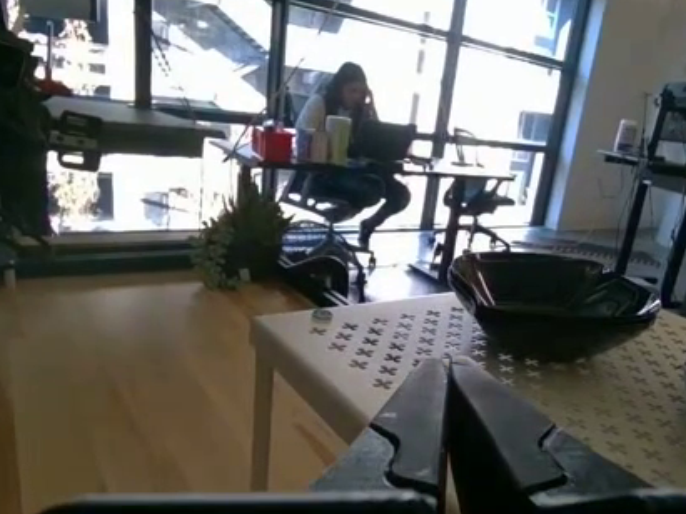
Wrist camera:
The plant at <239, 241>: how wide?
around 5.5 inches
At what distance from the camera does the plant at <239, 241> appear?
around 27.3 inches
